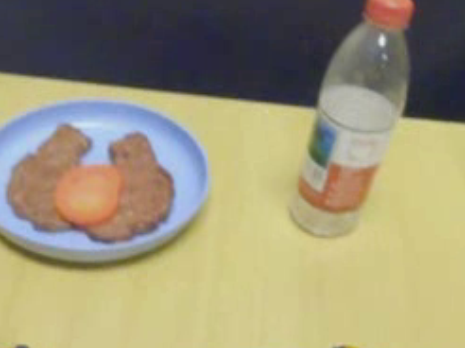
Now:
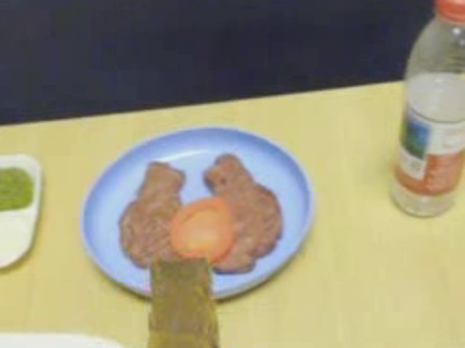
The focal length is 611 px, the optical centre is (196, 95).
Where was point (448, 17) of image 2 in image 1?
[377, 21]
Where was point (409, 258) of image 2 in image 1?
[291, 269]
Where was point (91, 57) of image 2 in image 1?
[38, 26]
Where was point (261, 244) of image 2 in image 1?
[143, 221]
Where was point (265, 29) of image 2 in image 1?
[213, 33]
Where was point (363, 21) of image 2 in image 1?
[309, 47]
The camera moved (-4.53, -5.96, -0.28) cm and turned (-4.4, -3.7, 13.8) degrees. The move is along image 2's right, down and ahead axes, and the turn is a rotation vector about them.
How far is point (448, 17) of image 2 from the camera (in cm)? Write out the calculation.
In image 1: (377, 21)
Lens distortion: too large to triangulate
Estimated depth ~ 39.0 cm
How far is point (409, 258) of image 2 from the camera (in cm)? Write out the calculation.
In image 1: (291, 269)
Lens distortion: too large to triangulate
Estimated depth ~ 47.2 cm
